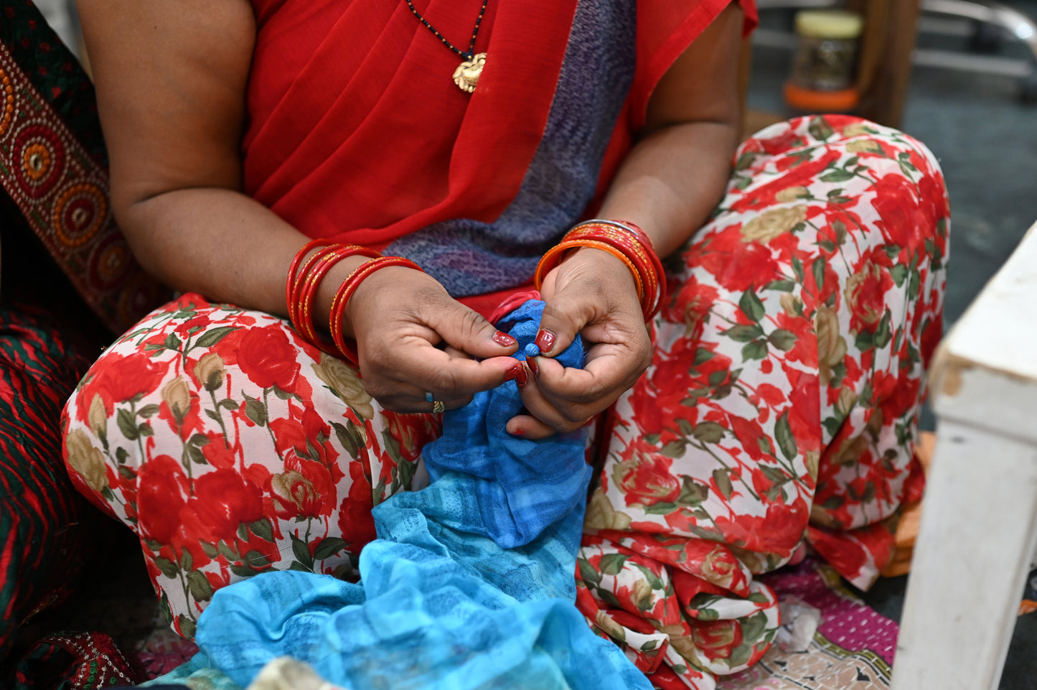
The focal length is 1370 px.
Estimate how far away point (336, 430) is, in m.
0.782
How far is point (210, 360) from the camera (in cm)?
76.9
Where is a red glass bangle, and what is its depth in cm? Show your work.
Pixel: (621, 245)
Edges: (563, 237), (664, 277)
Apparent size = √((664 - 563)² + (277 - 237)²) = 109 px
Actual size ≈ 6.6 cm
Distance from the camera = focal length × actual size / apparent size = 1370 × 6.6 / 109 = 83.0 cm
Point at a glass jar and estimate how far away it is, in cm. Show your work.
Pixel: (827, 49)
Edges: (818, 90), (834, 9)
Apparent size = √((834 - 818)² + (90 - 9)²) = 83 px
Actual size ≈ 11.2 cm
Distance from the camera = focal length × actual size / apparent size = 1370 × 11.2 / 83 = 184.9 cm
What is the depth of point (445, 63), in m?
0.842
